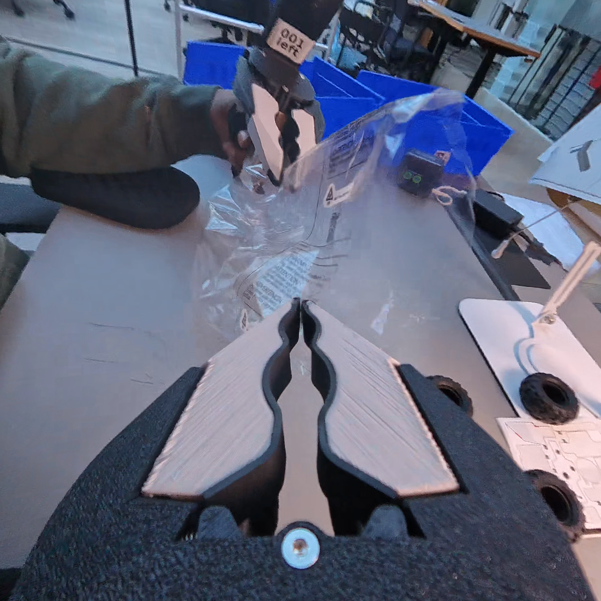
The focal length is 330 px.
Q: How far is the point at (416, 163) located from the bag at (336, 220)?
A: 514 mm
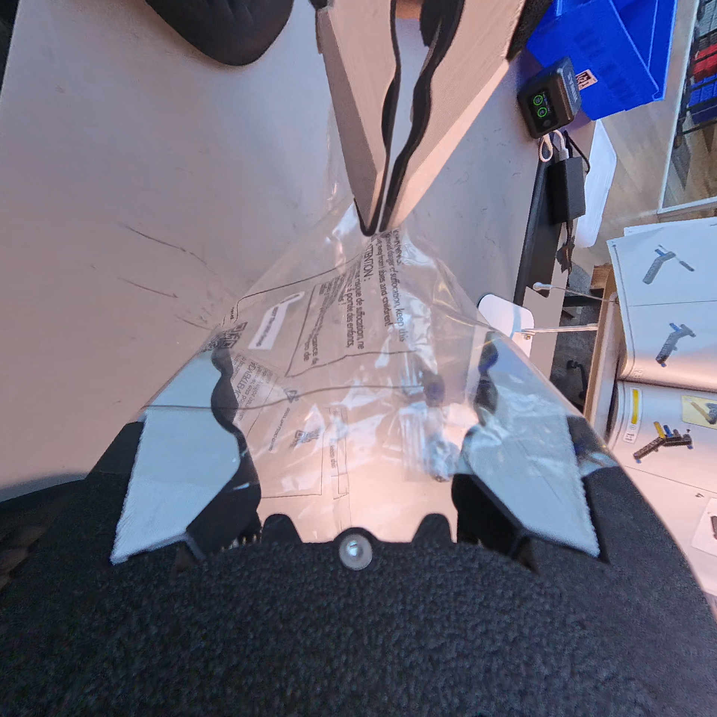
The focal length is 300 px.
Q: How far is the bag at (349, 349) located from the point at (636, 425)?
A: 348 mm
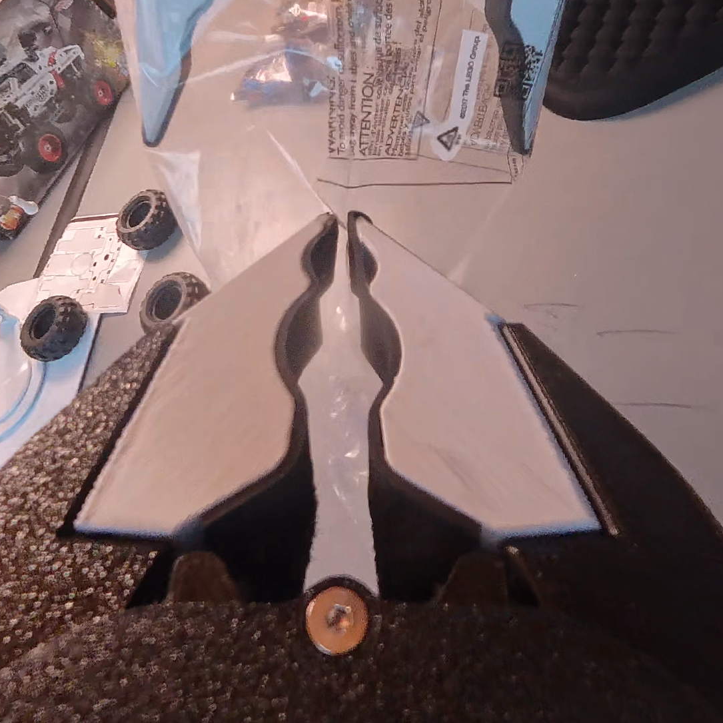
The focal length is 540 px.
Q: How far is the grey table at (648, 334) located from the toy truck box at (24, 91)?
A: 604 mm
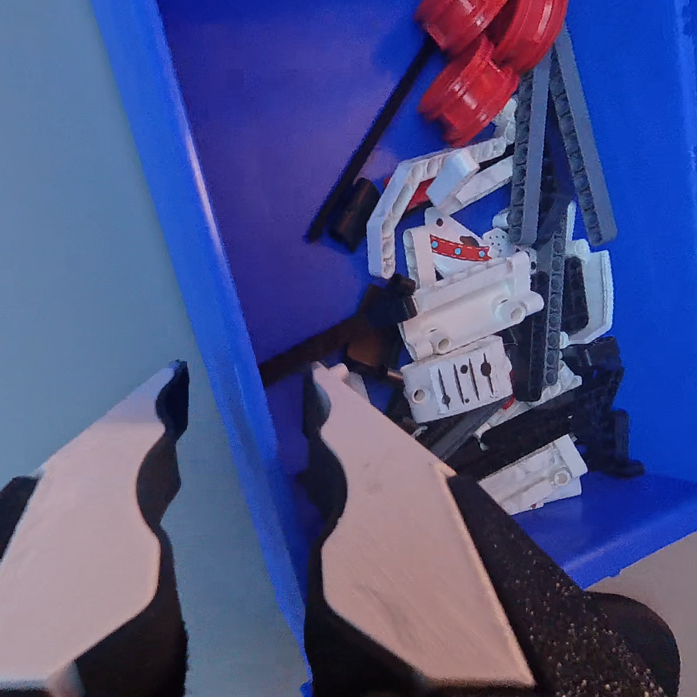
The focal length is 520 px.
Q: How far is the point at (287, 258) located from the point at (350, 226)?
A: 26 mm
